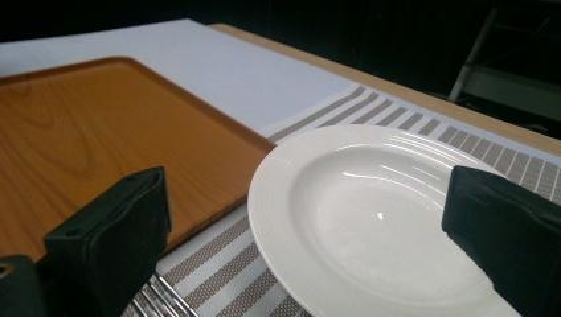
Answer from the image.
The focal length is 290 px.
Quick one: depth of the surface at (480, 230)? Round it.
8 centimetres
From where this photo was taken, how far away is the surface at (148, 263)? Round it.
8 centimetres
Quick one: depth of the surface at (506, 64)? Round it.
136 centimetres
